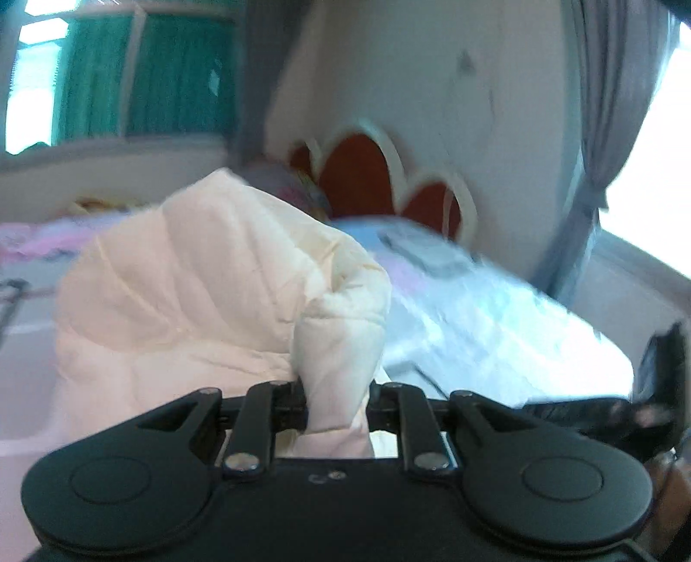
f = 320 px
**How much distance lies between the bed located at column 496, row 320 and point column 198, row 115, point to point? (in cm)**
193.4cm

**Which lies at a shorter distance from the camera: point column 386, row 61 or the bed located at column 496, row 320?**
the bed located at column 496, row 320

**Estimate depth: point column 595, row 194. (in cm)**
73.7cm

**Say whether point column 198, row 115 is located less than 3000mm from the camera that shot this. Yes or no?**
yes

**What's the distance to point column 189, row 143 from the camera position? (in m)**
1.600m

